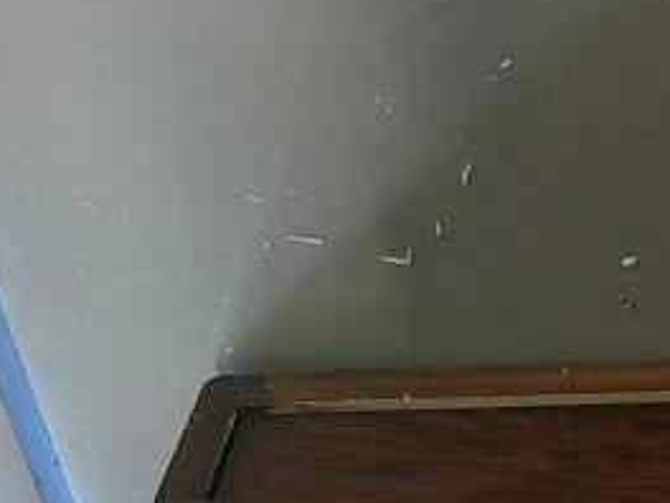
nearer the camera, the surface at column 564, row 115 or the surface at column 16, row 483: the surface at column 564, row 115
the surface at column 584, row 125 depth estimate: 26.1 centimeters
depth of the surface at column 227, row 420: 30.6 centimeters
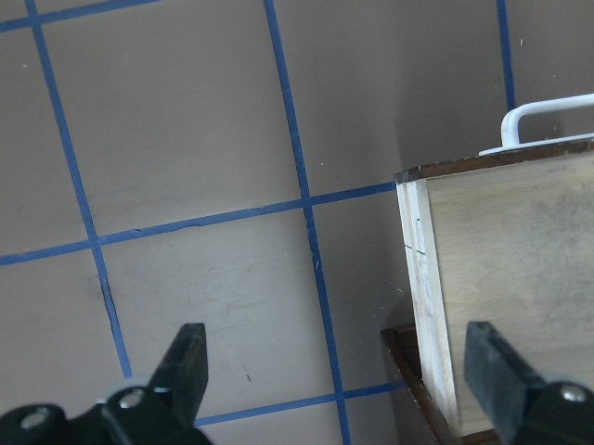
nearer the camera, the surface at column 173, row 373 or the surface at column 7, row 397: the surface at column 173, row 373
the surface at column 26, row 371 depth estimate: 49.7 centimeters
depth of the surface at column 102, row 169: 46.6 centimeters
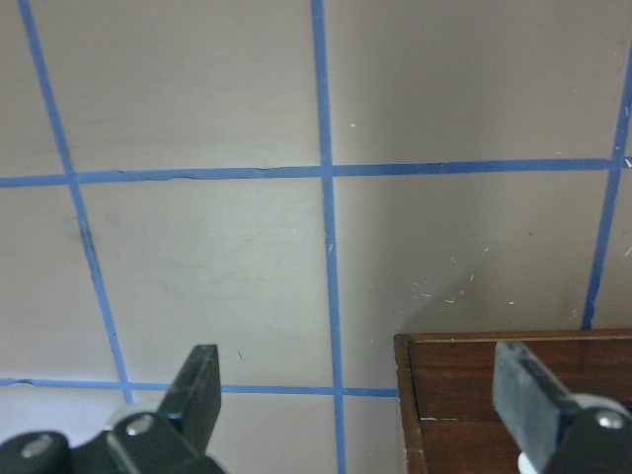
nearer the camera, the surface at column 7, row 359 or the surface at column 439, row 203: the surface at column 439, row 203
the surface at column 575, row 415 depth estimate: 10.1 centimeters
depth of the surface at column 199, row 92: 38.8 centimeters
